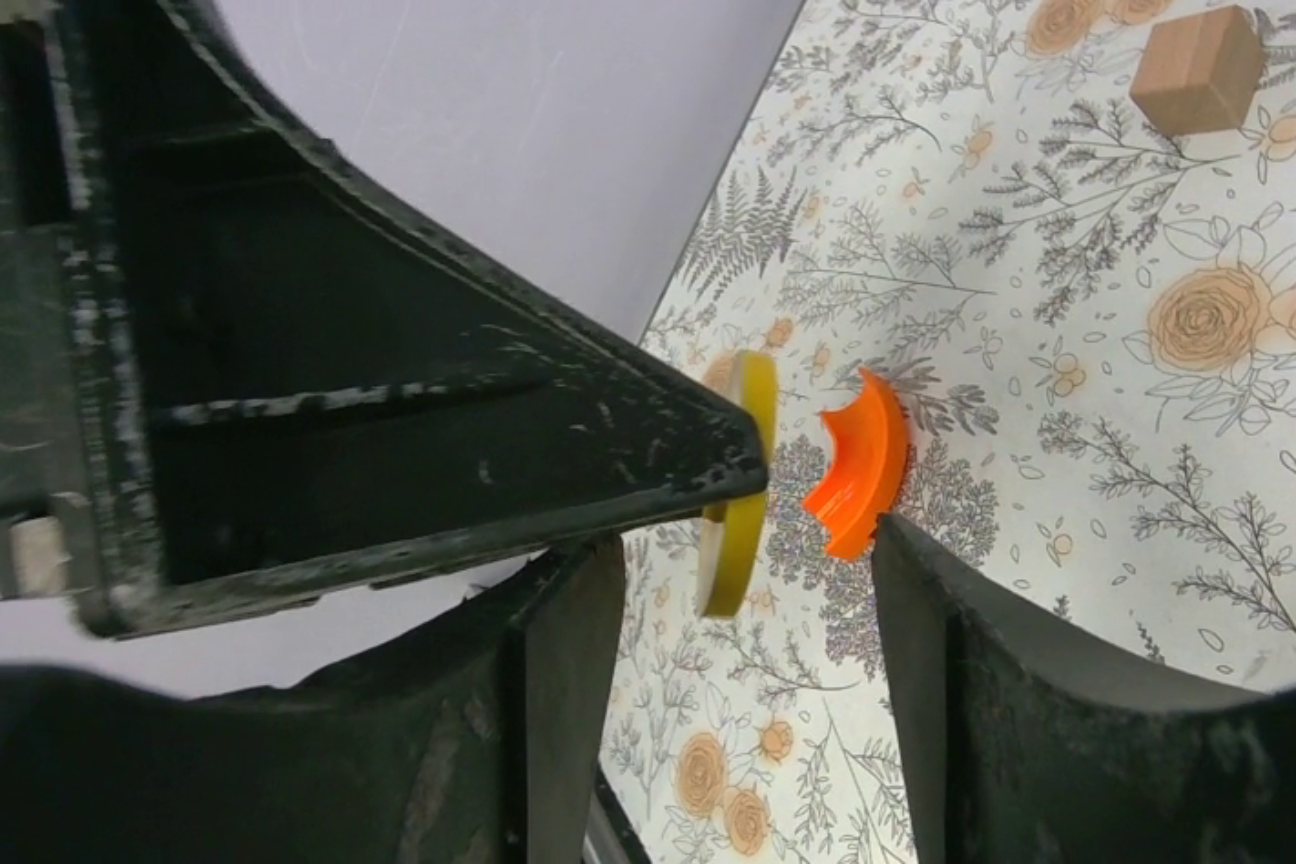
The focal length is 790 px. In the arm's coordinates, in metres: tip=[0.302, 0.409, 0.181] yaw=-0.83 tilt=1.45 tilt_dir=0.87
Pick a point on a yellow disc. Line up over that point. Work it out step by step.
Yellow disc: pixel (730, 518)
Spot straight below the gripper: (747, 532)
Gap right in the picture ≈ 0.017 m (measured in the arm's xy plane; from this camera angle, the point appears left of the landing spot)
Gap up in the picture ≈ -0.008 m
Picture right, in the arm's axes = (cos(yaw), sin(yaw)) = (cos(-0.83), sin(-0.83)) = (0.675, -0.738)
Picture up, in the arm's axes = (-sin(yaw), cos(yaw)) = (0.738, 0.675)
Move = gap right × picture right + gap up × picture up = 0.017 × (0.675, -0.738) + (-0.008) × (0.738, 0.675) = (0.006, -0.018) m
New position = tip + move = (0.302, 0.409) + (0.006, -0.018) = (0.308, 0.391) m
Distance to move = √(0.006² + (-0.018)²) = 0.019 m
Lined up before the move (within 0.02 m)? 0.019 < 0.02, so yes
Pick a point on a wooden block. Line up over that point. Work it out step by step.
Wooden block: pixel (1202, 61)
Spot straight below the gripper: (747, 532)
Gap right in the picture ≈ 0.080 m
Gap up in the picture ≈ 0.190 m
Picture right, in the arm's axes = (cos(yaw), sin(yaw)) = (cos(-0.83), sin(-0.83)) = (0.675, -0.738)
Picture up, in the arm's axes = (-sin(yaw), cos(yaw)) = (0.738, 0.675)
Move = gap right × picture right + gap up × picture up = 0.080 × (0.675, -0.738) + 0.190 × (0.738, 0.675) = (0.194, 0.069) m
New position = tip + move = (0.302, 0.409) + (0.194, 0.069) = (0.496, 0.478) m
Distance to move = √(0.194² + 0.069²) = 0.206 m
Lined up before the move (within 0.02 m)? 0.206 ≥ 0.02, so no
